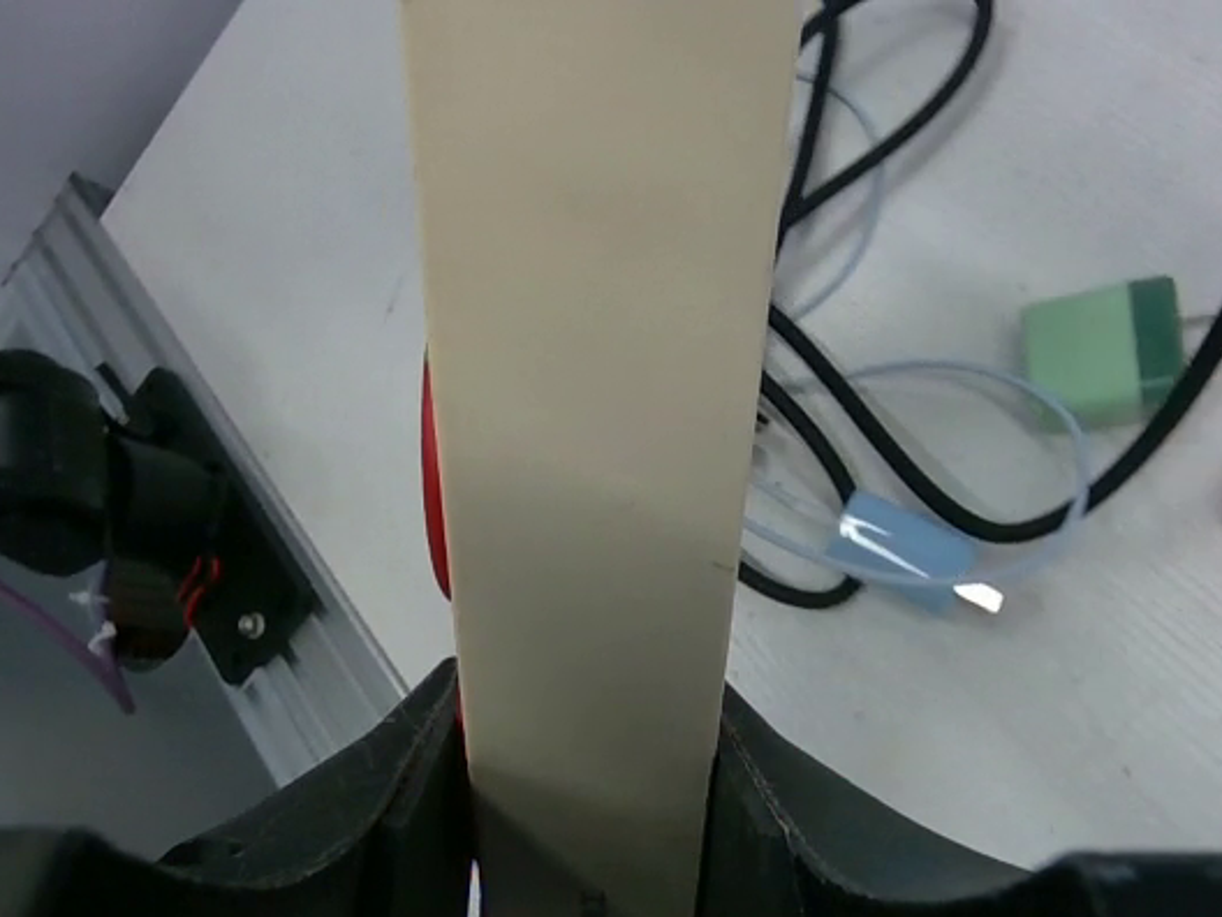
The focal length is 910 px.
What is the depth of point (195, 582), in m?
0.489
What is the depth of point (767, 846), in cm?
7.5
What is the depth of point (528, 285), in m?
0.071
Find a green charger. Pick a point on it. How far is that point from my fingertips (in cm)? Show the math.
Where the fingertips would meet: at (581, 680), depth: about 14.9 cm
Green charger: at (1105, 348), depth: about 28.5 cm
Ahead = object depth - fingertip depth = 28.5 - 14.9 = 13.6 cm
Right of the fingertips: about 16.4 cm
Down from the fingertips: about -8.8 cm
Straight-line distance = sqrt(ahead^2 + right^2 + down^2) = sqrt(13.6^2 + 16.4^2 + (-8.8)^2) = 23.1 cm
